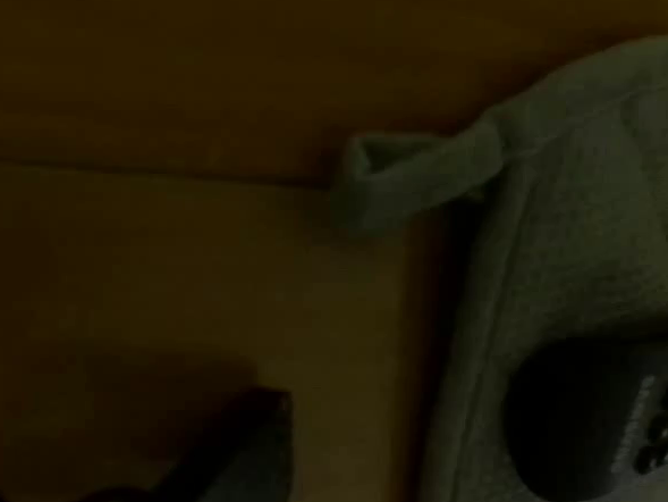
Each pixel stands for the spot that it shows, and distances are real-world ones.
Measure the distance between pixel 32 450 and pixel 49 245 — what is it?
0.033 metres

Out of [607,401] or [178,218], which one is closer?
[178,218]

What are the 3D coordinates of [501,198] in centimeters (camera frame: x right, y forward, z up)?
(3.1, 15.4, 1.0)

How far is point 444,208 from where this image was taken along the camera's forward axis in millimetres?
162

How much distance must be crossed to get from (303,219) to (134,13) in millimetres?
46

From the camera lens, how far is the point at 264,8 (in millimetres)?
118

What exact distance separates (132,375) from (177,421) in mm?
15

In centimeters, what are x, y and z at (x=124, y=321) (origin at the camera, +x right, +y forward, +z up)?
(-3.2, 12.5, -1.1)

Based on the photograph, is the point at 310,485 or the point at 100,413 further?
the point at 310,485

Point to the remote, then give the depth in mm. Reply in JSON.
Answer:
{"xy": [590, 421], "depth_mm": 177}

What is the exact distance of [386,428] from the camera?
18.0 cm

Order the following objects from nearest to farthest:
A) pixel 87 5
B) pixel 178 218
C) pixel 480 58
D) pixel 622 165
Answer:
pixel 87 5
pixel 178 218
pixel 480 58
pixel 622 165

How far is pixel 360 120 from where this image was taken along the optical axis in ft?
0.457

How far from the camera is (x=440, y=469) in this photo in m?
0.181

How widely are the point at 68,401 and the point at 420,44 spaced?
0.264ft

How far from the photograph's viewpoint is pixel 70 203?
112mm

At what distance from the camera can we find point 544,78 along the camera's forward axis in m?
0.155

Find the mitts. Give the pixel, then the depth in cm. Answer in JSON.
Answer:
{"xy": [624, 173], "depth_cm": 17.4}

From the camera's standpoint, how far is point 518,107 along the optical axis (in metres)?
0.149
